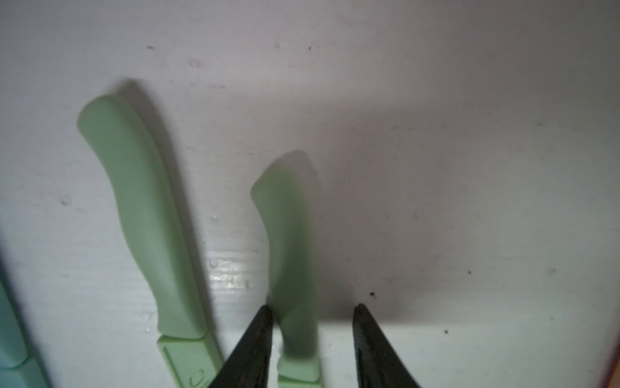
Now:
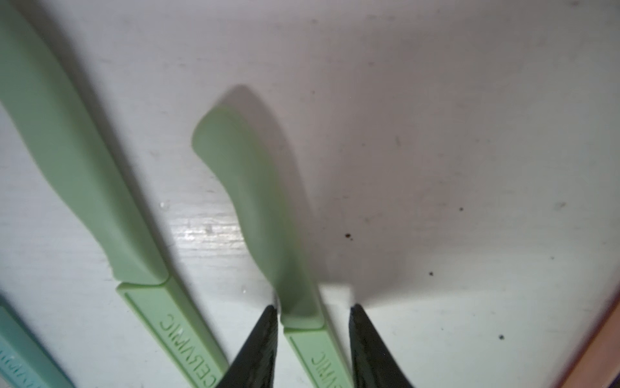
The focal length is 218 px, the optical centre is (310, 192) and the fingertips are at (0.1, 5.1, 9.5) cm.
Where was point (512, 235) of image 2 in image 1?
[513, 295]
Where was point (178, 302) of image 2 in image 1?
[212, 357]
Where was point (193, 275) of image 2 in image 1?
[226, 329]
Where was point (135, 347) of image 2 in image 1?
out of view
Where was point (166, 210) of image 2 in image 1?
[214, 267]
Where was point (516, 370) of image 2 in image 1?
out of view
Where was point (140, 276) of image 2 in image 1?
[183, 330]
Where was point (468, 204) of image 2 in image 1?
[474, 268]
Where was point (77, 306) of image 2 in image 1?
[108, 359]
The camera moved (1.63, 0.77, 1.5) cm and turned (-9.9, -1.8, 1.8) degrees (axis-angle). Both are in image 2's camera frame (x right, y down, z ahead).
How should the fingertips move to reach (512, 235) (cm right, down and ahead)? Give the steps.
In image 1: (513, 295)
Lens distortion: small, but non-square pixels can throw off triangulation
Depth ≈ 8.7 cm
Right of the camera = (x - centre x) · depth / focal length = (512 - 310) · 8.7 / 218 = 8.1 cm
Down from the camera = (y - centre y) · depth / focal length = (235 - 192) · 8.7 / 218 = 1.7 cm
From the fingertips = (right, down, depth) - fingertips = (8.1, 1.7, 8.7) - (0.1, 5.1, 9.5) = (8.0, -3.4, -0.8) cm
Between the fingers? no
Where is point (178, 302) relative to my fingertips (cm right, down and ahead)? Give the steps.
In image 1: (212, 357)
Lens distortion: small
Corrected for the turn = (212, 357) rotated by (9.9, 1.8, -1.8) degrees = (234, 305)
Parallax in x = 234 - 178 = 56 px
Pixels from centre = 234 - 310 = -76 px
Depth = (focal length · move right - pixels from centre · move ahead) / parallax = (218 · 1.63 - (-76) · 1.5) / 56 = (355.34 - (-114)) / 56 = 469.34 / 56 = 8.4 cm
Right of the camera ≈ -5.1 cm
Down from the camera ≈ 4.0 cm
From the fingertips = (right, down, depth) - fingertips = (-5.1, 4.0, 8.4) - (0.1, 5.1, 9.5) = (-5.2, -1.1, -1.1) cm
Between the fingers? no
